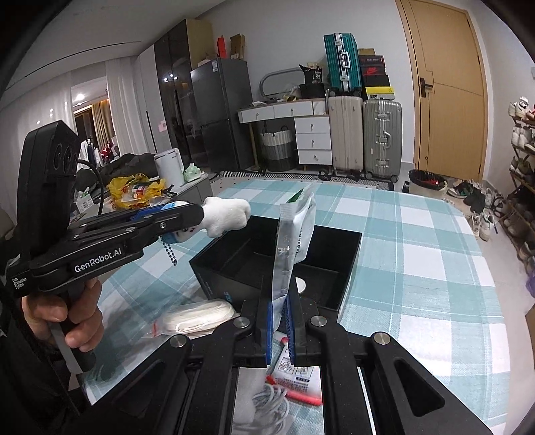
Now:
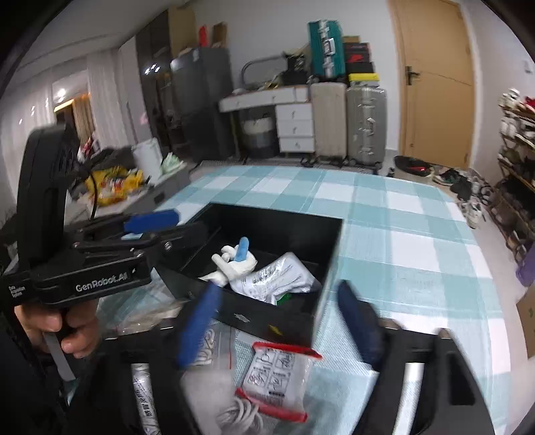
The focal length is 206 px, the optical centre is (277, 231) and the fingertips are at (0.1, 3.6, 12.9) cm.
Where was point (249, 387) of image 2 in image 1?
[279, 374]
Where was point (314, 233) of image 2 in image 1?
[334, 245]
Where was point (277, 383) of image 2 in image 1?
[303, 371]
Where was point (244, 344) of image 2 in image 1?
[274, 339]
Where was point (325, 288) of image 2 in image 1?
[345, 293]
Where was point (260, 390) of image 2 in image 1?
[288, 377]
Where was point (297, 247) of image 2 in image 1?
[319, 257]
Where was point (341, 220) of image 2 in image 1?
[359, 233]
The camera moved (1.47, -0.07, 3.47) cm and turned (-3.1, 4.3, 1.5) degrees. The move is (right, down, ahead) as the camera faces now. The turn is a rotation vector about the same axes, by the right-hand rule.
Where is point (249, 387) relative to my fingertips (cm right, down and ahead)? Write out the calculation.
Same point in image 1: (279, 374)
Lens distortion: too large to triangulate
Estimated depth ≈ 12.5 cm
Right of the camera ≈ -2.2 cm
Down from the camera ≈ 12.1 cm
Offset = (right, down, depth) - fingertips = (-2.2, 12.1, 12.5) - (0.1, 3.6, 12.9) = (-2.3, 8.5, -0.4) cm
Is that point where the fingertips would close? no
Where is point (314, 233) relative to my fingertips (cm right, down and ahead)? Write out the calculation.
Same point in image 1: (334, 245)
Lens distortion: small
Corrected for the turn = (334, 245) rotated by (3.1, -4.3, -1.5) degrees = (318, 232)
Shift in x = 318 - 314 = 4 px, too small to triangulate
Estimated depth ≈ 22.7 cm
Right of the camera = (x - centre x) × depth / focal length = (314 - 277) × 22.7 / 206 = 4.1 cm
Down from the camera = (y - centre y) × depth / focal length = (233 - 231) × 22.7 / 206 = 0.2 cm
Offset = (right, down, depth) - fingertips = (4.1, 0.2, 22.7) - (0.1, 3.6, 12.9) = (4.0, -3.4, 9.8) cm
Is that point where the fingertips would close? no
